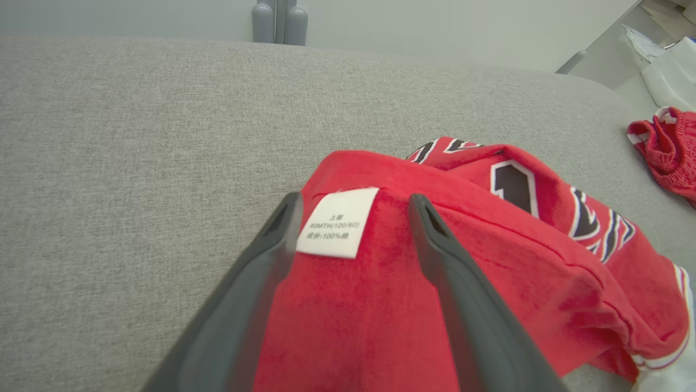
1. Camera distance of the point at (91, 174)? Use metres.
Its depth is about 0.151 m.
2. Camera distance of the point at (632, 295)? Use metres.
Its depth is about 0.146 m.
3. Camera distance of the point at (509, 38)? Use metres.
Its depth is about 0.725 m.
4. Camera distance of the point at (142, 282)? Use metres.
Its depth is about 0.132 m.
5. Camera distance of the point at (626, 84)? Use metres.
Its depth is about 1.540 m.
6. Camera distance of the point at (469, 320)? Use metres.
Its depth is about 0.061 m.
